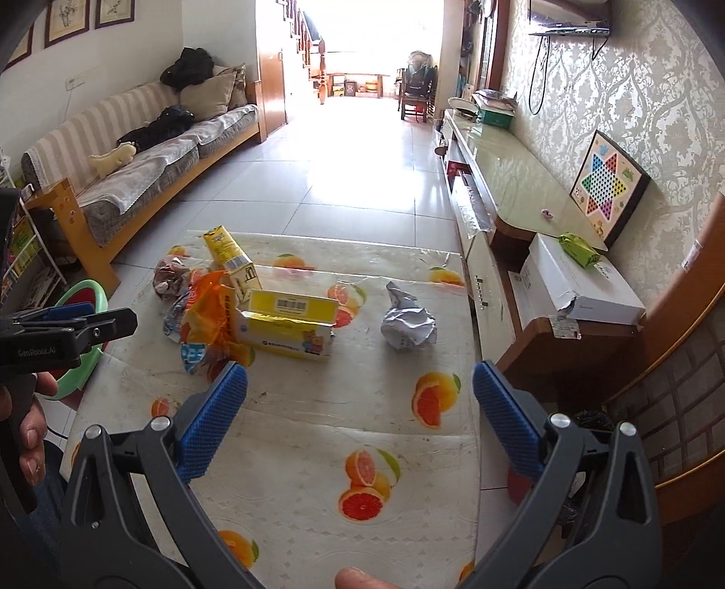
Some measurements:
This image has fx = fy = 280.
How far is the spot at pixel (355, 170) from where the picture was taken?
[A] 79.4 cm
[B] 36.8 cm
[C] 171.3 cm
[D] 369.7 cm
C

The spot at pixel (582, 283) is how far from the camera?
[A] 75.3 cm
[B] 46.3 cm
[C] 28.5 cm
B

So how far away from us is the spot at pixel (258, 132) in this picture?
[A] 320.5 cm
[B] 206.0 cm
B

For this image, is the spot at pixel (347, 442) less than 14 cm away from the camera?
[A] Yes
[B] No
B

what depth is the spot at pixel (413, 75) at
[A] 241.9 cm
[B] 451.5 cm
A

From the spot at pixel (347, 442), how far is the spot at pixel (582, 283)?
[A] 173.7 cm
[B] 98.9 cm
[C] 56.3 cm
C

